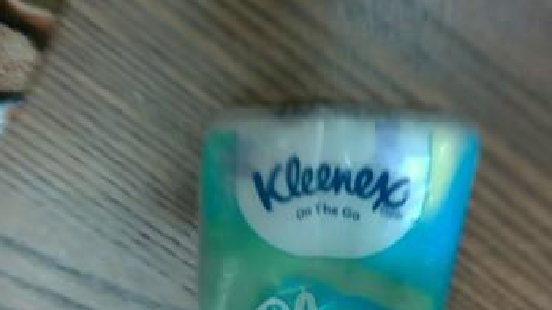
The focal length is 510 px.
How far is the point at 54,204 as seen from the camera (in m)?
0.125

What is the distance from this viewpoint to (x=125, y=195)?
0.125m

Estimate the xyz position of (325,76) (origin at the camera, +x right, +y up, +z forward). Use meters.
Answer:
(0.011, 0.017, 0.118)

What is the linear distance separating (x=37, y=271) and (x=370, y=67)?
0.326ft

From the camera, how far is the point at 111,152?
0.122 m

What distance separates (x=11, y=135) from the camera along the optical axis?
120mm

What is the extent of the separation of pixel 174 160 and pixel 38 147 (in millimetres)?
34

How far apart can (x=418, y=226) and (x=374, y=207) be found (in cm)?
1.1

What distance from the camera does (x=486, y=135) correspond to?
12.2cm

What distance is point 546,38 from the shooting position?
117mm

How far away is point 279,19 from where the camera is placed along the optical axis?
0.377 ft

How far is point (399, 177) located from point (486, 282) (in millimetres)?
45

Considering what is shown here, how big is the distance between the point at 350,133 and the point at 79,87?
0.063 meters

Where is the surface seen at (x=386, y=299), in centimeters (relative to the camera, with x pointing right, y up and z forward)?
(2.4, -3.2, 11.4)

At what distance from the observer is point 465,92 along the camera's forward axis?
0.120m

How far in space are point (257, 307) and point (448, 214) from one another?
4.6cm

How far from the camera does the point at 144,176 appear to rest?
12.4 cm

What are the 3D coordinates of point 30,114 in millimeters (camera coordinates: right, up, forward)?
(-59, 10, 119)
